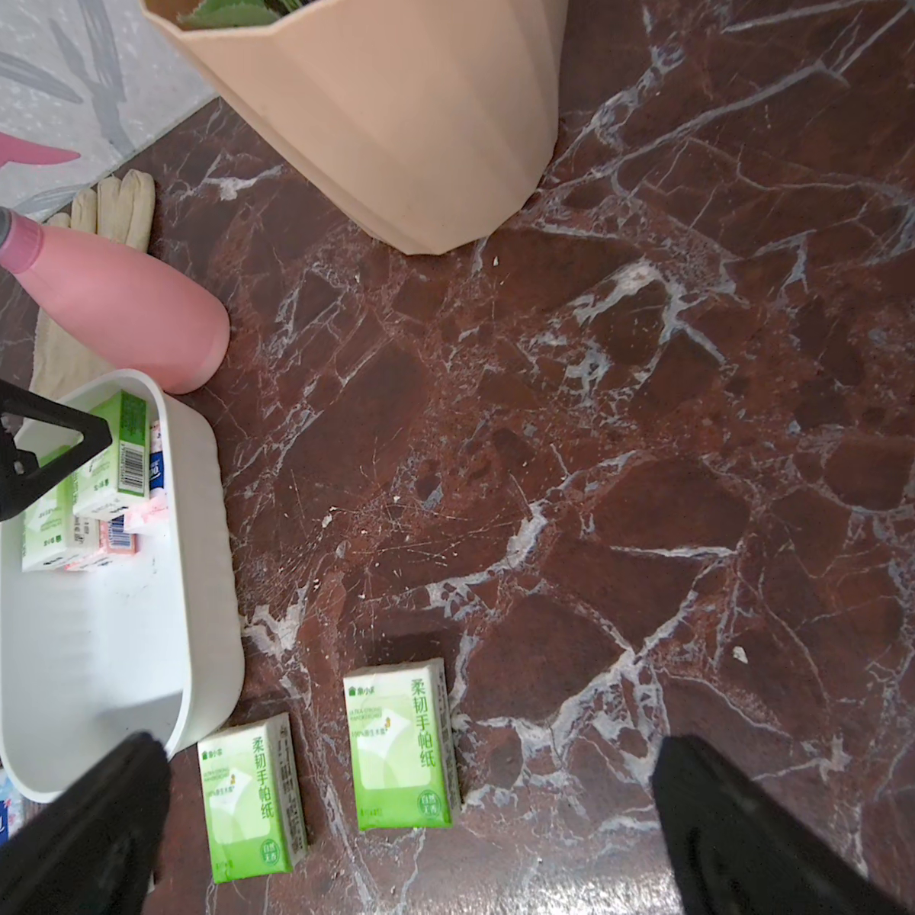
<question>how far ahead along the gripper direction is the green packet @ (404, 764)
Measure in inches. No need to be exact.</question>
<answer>Estimated 4 inches.</answer>
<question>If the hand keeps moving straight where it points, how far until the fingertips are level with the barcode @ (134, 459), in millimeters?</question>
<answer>About 258 millimeters.</answer>
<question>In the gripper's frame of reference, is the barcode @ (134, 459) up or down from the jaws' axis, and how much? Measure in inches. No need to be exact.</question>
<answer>The up/down offset of the barcode @ (134, 459) from the tool axis, in the gripper frame, is 3 inches down.</answer>
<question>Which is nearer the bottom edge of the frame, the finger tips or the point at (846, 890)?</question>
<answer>The point at (846, 890) is closer to the bottom edge than the finger tips.</answer>
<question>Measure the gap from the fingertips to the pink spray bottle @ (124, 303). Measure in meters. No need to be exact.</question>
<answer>The pink spray bottle @ (124, 303) is 0.35 meters away.</answer>
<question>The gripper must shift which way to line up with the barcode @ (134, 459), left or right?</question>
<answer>It's left for the barcode @ (134, 459).</answer>
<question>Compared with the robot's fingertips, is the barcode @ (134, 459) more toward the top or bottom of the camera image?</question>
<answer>The barcode @ (134, 459) is nearer the top of the camera image than the robot's fingertips.</answer>
